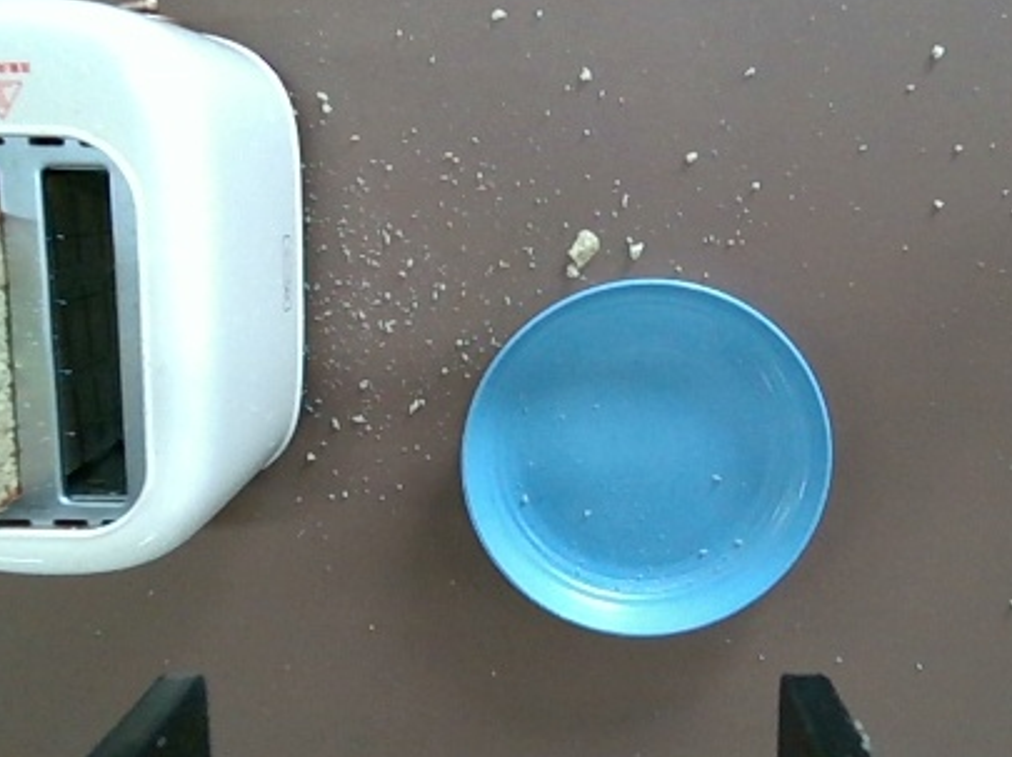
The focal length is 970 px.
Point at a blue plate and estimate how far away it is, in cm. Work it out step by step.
Location: (648, 450)
Edges: (461, 458), (833, 458)
Span in the image = 833 - 461 = 372 px
Actual span ≈ 19.9 cm
Depth = focal length · actual span / span in the image = 970 · 19.9 / 372 = 51.9 cm
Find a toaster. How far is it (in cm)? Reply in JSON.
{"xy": [203, 296], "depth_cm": 37.3}
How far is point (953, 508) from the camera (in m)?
0.552
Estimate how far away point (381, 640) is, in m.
0.558
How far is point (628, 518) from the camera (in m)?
0.544
